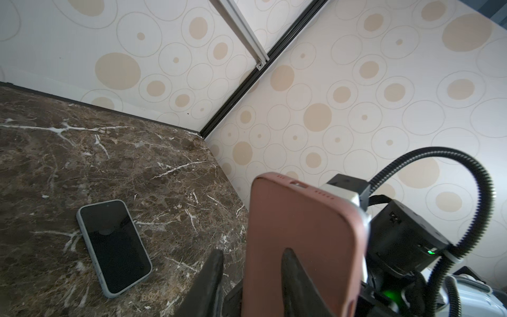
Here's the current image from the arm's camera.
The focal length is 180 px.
left/right + up/down from the gripper axis to the phone case at (108,294)
Give it in inches.
Answer: left by 8.3 inches; down by 7.7 inches
tcp to the phone case at (108,294) along the approach axis, how far
Give it in inches.
Answer: 3.4 inches
